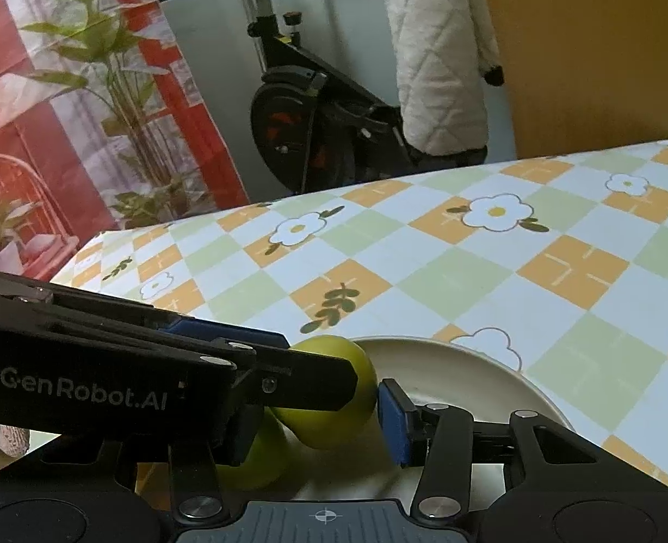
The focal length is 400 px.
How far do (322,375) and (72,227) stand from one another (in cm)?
102.2

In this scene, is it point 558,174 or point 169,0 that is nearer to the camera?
point 558,174

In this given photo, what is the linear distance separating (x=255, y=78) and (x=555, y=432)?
166.3 cm

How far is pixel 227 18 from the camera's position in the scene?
1.337 meters

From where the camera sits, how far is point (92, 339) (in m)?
0.067

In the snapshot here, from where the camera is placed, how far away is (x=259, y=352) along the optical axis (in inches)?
4.24

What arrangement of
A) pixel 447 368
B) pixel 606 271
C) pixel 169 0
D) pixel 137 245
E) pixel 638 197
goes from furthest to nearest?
pixel 169 0, pixel 137 245, pixel 638 197, pixel 606 271, pixel 447 368

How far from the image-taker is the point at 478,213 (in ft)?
1.005

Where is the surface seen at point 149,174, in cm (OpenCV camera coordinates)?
(-49.9, -26.8, 100.8)

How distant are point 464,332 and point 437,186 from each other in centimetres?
18.7

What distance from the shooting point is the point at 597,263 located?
0.218 meters

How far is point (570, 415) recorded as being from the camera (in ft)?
0.500

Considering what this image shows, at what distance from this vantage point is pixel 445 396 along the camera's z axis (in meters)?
0.170

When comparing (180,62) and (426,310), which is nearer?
(426,310)

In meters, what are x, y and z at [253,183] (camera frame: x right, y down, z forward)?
(-0.315, -0.351, 1.566)

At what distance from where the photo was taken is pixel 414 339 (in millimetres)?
185

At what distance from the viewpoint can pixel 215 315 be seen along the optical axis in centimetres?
31.1

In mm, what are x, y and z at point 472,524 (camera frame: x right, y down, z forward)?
(22, 39, 51)

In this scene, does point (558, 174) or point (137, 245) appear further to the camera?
point (137, 245)

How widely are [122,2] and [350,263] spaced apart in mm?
1048

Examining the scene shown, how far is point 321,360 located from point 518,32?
47.8cm

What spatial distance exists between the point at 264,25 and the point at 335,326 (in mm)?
1139

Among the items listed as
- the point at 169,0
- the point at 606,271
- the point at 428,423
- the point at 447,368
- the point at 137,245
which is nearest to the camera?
the point at 428,423
